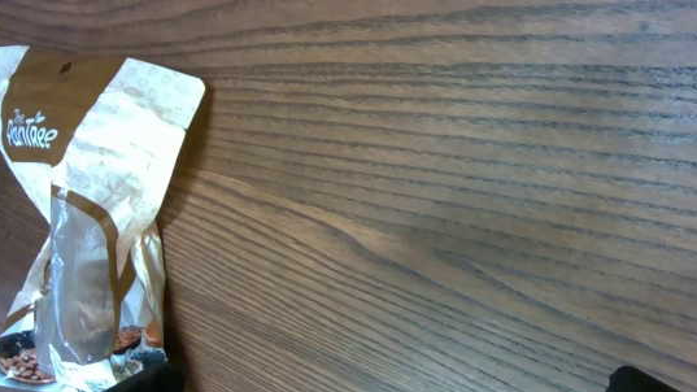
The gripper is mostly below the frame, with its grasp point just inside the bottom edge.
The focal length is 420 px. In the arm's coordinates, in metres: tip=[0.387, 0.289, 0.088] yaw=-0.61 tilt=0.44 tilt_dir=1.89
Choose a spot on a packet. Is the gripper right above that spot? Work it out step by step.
Packet: pixel (96, 110)
Spot straight below the gripper: (484, 278)
Gap right in the image ~ -0.185 m
Gap up in the image ~ 0.072 m
Image right, in the arm's axes = (cos(yaw), sin(yaw)) = (cos(-0.61), sin(-0.61)) = (0.820, -0.573)
Image up, in the arm's axes = (-sin(yaw), cos(yaw)) = (0.573, 0.820)
Move = gap right * image right + gap up * image up = -0.185 * (0.820, -0.573) + 0.072 * (0.573, 0.820) = (-0.110, 0.165) m
Target = tip + move = (0.387, 0.289) + (-0.110, 0.165) = (0.277, 0.454) m
Distance to move = sqrt((-0.110)**2 + 0.165**2) = 0.198 m
Lined up (within 0.02 m)? 0.198 >= 0.02, so no
